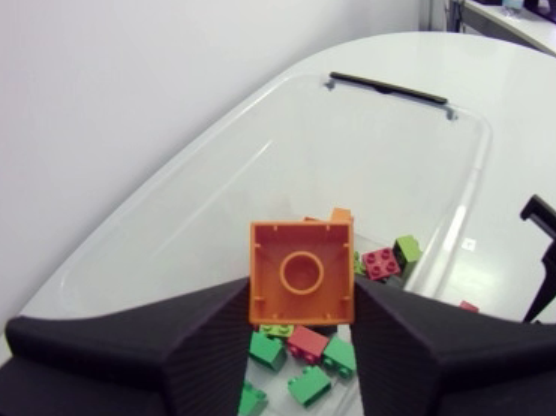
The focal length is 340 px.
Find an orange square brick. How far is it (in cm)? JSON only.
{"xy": [303, 273], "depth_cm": 10.5}
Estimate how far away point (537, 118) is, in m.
0.504
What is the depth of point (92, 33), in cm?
35.3
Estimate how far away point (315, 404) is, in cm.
26.0
